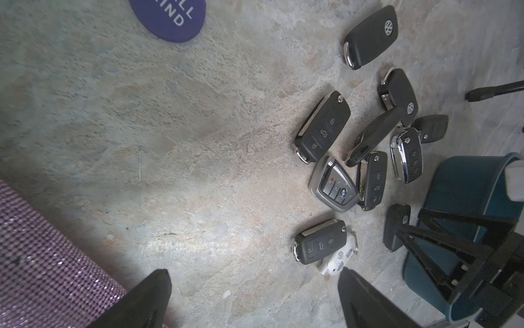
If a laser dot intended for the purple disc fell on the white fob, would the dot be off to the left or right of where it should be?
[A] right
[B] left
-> A
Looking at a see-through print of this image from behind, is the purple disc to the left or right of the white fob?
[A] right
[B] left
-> A
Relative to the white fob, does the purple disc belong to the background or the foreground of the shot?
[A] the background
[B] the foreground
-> B
